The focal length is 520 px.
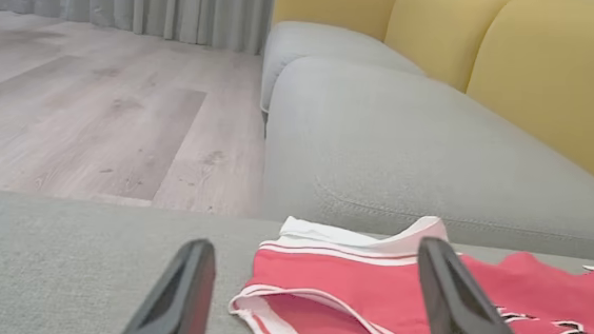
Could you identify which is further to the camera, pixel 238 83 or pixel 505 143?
pixel 238 83

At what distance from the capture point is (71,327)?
26.1 centimetres

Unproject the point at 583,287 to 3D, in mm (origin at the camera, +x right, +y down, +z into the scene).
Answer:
(204, 85, 350)

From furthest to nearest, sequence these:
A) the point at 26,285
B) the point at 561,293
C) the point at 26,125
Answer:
the point at 26,125 → the point at 561,293 → the point at 26,285

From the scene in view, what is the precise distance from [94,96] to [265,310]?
1.899 m

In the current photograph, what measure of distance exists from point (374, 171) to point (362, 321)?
1.359ft

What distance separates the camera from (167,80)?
2461mm

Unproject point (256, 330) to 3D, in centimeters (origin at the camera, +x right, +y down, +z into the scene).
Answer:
(-2.2, 9.1, 27.9)

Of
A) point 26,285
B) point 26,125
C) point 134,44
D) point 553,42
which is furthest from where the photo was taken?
point 134,44

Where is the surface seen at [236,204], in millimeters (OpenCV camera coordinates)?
(-154, 100, 1327)

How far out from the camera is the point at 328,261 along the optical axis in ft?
1.164

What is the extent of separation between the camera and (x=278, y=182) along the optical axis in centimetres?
83.0

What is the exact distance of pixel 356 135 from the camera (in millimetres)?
818

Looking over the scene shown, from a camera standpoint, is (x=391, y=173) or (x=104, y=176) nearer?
(x=391, y=173)

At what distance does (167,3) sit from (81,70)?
4.435ft

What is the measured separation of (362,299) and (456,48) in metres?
1.602

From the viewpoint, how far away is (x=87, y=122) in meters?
1.717

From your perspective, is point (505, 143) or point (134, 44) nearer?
point (505, 143)

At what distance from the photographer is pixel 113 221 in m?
0.380

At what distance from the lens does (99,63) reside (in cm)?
252.0

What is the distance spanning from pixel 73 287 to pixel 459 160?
59.6cm

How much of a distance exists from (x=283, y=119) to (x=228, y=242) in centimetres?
72.0

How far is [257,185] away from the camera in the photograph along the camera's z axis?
4.868ft
